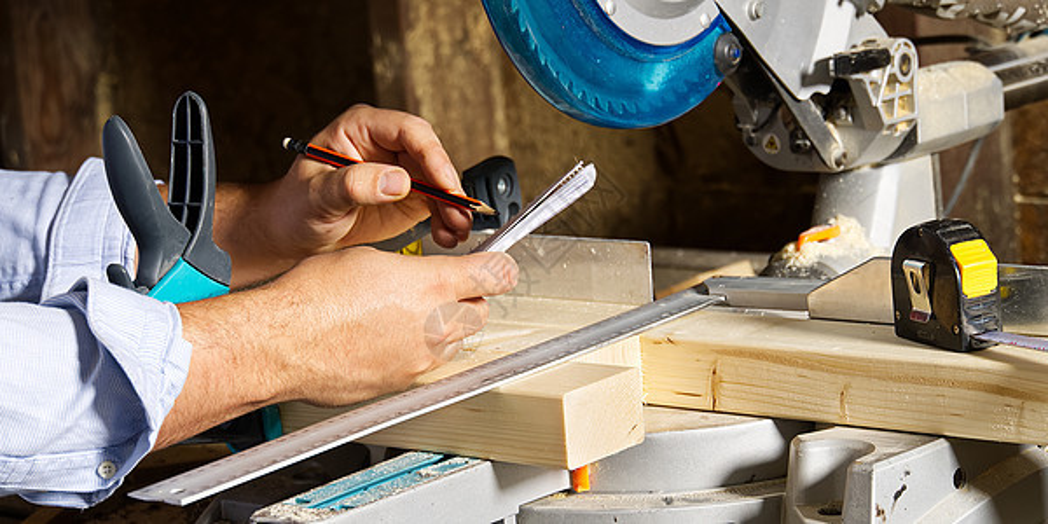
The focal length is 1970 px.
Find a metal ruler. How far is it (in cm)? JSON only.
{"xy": [414, 404], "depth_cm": 127.0}
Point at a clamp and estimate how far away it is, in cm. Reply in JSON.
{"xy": [179, 231], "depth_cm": 134.1}
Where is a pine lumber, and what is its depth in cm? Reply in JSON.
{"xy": [535, 402], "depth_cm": 127.8}
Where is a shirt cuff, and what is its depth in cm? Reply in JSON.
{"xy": [145, 376], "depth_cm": 121.9}
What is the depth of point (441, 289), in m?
1.345
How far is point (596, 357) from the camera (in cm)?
137.0
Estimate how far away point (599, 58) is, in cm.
141.0
